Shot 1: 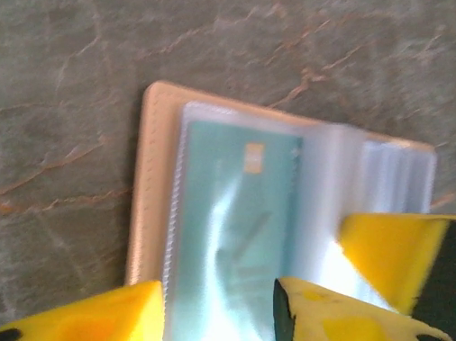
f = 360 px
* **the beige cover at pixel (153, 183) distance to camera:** 11.6 centimetres
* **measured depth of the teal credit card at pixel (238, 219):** 12.9 centimetres
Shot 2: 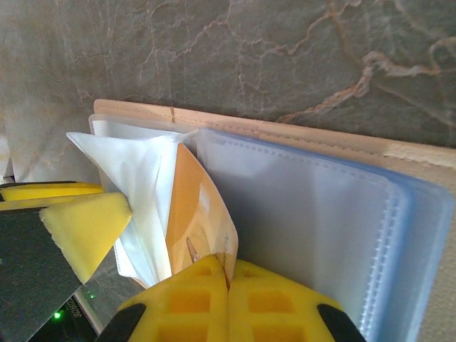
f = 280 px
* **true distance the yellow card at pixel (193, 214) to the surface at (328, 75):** 6.6 centimetres
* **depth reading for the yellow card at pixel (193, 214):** 10.4 centimetres
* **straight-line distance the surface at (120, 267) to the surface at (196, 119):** 11.5 centimetres
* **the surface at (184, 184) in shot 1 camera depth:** 12.1 centimetres
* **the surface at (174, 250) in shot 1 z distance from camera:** 11.9 centimetres
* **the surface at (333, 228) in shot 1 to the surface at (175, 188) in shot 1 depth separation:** 2.7 centimetres
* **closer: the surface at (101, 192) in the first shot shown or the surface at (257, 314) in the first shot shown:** The surface at (101, 192) in the first shot shown
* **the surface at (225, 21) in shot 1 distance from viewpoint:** 12.8 centimetres
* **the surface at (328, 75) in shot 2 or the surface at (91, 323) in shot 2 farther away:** The surface at (91, 323) in shot 2
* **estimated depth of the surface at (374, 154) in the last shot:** 6.4 centimetres
